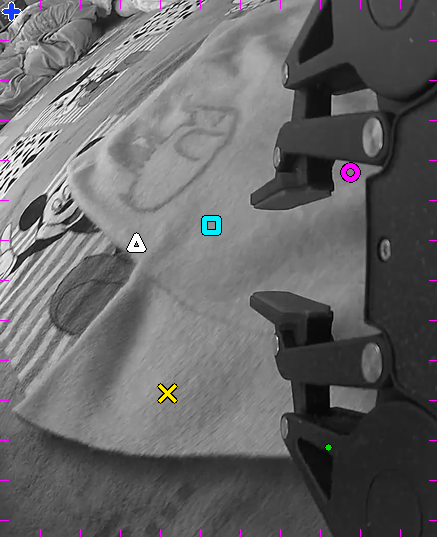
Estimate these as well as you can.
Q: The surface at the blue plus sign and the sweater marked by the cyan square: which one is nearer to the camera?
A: The sweater marked by the cyan square.
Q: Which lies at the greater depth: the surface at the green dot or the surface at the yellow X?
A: The surface at the yellow X, it's more distant.
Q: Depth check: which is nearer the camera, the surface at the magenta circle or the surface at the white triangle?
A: The surface at the magenta circle is closer.
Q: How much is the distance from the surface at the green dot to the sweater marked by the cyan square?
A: They're about 18.6 centimetres apart.
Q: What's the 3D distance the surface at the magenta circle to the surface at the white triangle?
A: They're about 15.5 centimetres apart.
